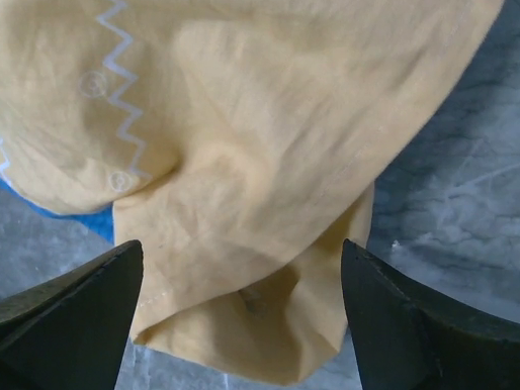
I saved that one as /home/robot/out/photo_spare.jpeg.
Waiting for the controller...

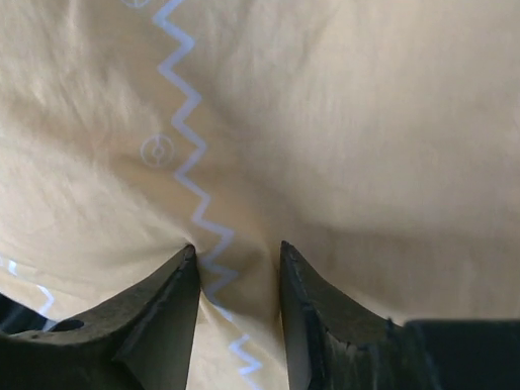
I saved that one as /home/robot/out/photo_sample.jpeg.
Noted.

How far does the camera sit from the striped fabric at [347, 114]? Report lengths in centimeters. 12.1
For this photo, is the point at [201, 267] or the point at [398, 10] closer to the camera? point at [398, 10]
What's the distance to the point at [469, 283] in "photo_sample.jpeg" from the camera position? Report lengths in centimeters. 12.3
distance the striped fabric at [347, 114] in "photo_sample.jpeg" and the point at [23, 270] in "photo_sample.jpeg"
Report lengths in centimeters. 17.8
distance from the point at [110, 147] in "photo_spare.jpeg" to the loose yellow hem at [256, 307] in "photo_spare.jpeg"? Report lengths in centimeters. 10.6
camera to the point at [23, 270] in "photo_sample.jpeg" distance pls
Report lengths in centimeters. 19.8
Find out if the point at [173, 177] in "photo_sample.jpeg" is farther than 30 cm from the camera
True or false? False.
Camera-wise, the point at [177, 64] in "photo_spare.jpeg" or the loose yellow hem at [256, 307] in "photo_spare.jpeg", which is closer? point at [177, 64] in "photo_spare.jpeg"
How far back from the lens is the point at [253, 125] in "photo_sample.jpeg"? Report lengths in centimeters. 12.8
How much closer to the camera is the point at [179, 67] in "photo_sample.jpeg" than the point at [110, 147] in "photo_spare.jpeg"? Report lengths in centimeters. 5.0
